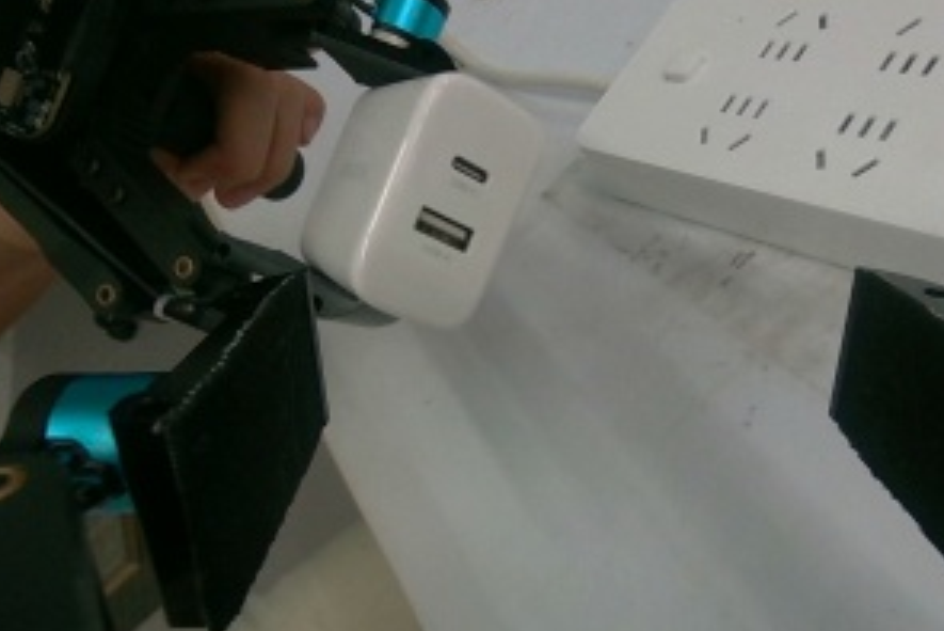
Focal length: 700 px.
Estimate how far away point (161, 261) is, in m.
0.171
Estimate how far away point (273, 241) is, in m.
0.404
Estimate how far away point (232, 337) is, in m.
0.087
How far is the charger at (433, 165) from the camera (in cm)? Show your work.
True size ≈ 4.8 cm
Edges: (371, 302), (473, 81)
Size in the image = √((473 − 371)² + (302 − 81)²) = 243 px
Depth = focal length × true size ÷ size in the image = 700 × 4.8 ÷ 243 = 13.8 cm
